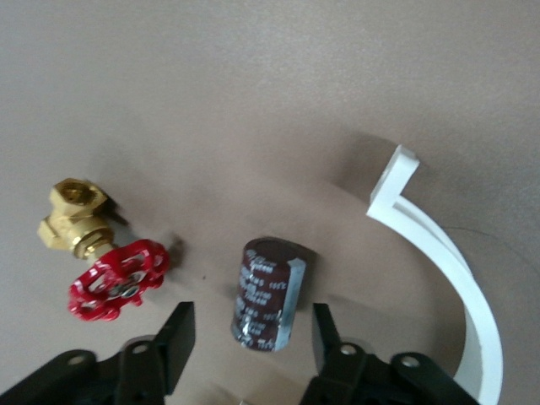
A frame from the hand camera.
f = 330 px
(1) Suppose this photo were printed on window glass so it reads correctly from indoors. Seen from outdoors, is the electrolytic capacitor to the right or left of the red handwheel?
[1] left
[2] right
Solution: [1] left
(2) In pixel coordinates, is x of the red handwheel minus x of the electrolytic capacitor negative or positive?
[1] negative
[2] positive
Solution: [1] negative
